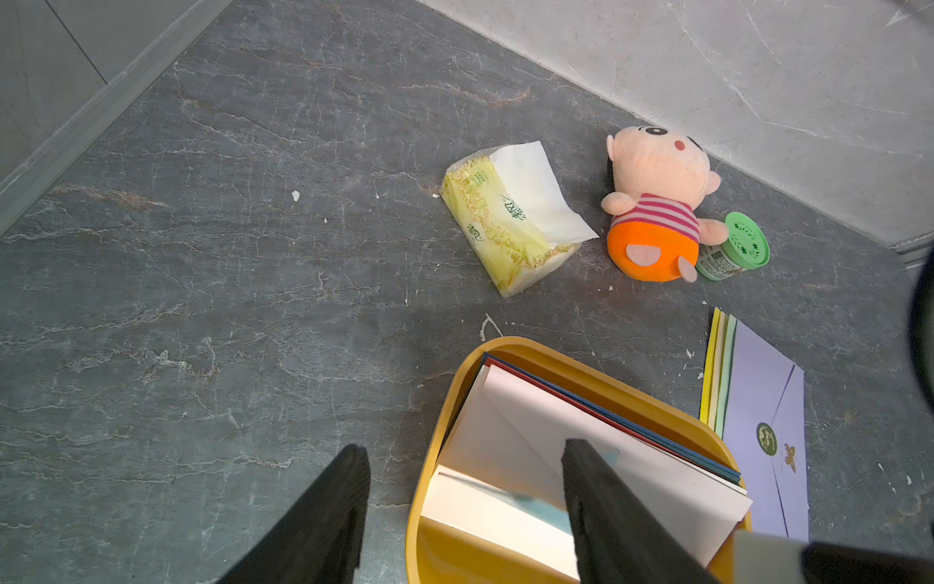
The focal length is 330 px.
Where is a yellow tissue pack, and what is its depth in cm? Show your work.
Position in the image: (510, 217)
Opposite edges: (479, 150), (553, 271)
Apparent size = √((553 - 479)² + (271 - 150)²) = 142 px
True size ≈ 13.1 cm
Depth = focal length · true size / apparent size = 330 · 13.1 / 142 = 30.4 cm
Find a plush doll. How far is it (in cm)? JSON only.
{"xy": [652, 202], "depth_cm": 34.2}
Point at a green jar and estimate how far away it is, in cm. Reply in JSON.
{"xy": [738, 247], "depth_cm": 37.9}
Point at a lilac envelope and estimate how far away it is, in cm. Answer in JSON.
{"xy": [757, 394], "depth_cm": 36.9}
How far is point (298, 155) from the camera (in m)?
0.312
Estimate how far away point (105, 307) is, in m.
0.227
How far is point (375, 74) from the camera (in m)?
0.376
